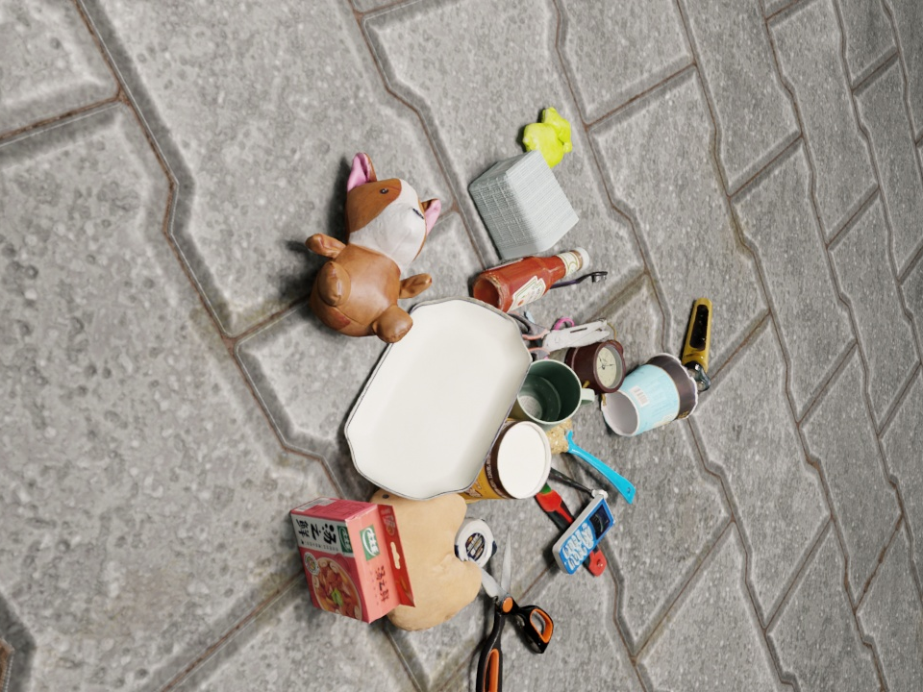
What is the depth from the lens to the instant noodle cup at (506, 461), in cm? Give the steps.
Edges: (525, 421), (472, 501)
Actual size across the view ~ 11.8 cm
Apparent size = sqrt((525 - 472)**2 + (501 - 421)**2) = 96 px
Focal length ~ 880 px
Distance = focal length * actual size / apparent size = 880 * 11.8 / 96 = 108.2 cm
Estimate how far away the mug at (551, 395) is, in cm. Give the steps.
Edges: (526, 375), (591, 401)
Actual size across the view ~ 9.0 cm
Apparent size = sqrt((591 - 526)**2 + (401 - 375)**2) = 70 px
Distance = focal length * actual size / apparent size = 880 * 9.0 / 70 = 113.1 cm
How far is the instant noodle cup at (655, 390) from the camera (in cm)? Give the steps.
Edges: (602, 413), (694, 378)
Actual size across the view ~ 15.0 cm
Apparent size = sqrt((694 - 602)**2 + (413 - 378)**2) = 98 px
Distance = focal length * actual size / apparent size = 880 * 15.0 / 98 = 134.7 cm
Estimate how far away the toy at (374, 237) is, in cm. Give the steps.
Edges: (414, 188), (332, 329)
Actual size across the view ~ 17.9 cm
Apparent size = sqrt((414 - 332)**2 + (329 - 188)**2) = 163 px
Distance = focal length * actual size / apparent size = 880 * 17.9 / 163 = 96.6 cm
